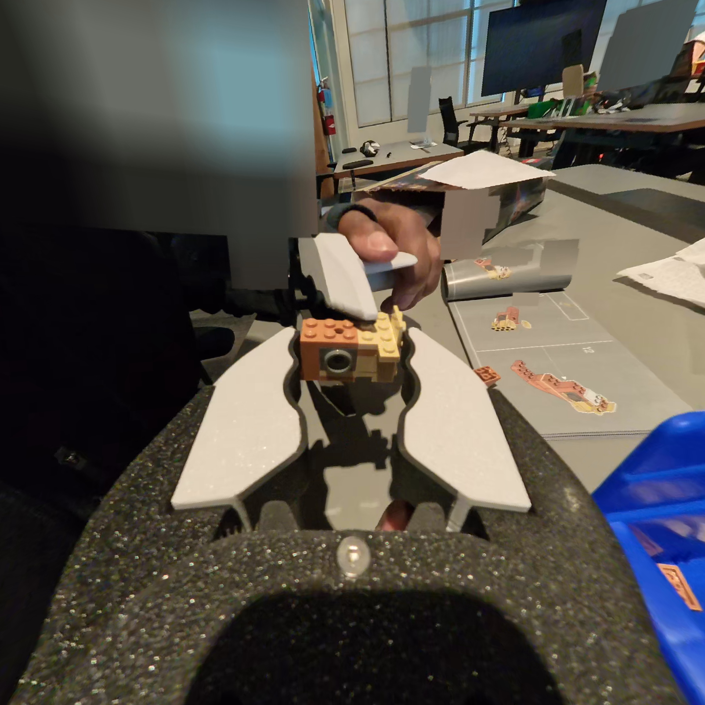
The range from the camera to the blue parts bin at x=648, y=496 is 11.0 centimeters.
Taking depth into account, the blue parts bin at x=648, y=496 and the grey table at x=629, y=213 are 57.7 centimeters apart.
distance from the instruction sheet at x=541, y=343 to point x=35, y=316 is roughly 36.8 centimeters
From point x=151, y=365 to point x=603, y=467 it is 33.4 centimeters.
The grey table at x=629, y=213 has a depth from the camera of 48.2 centimeters.
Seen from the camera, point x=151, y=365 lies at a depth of 24.8 centimeters.
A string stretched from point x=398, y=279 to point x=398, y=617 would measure 17.2 centimeters.
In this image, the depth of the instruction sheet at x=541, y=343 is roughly 26.9 centimeters.
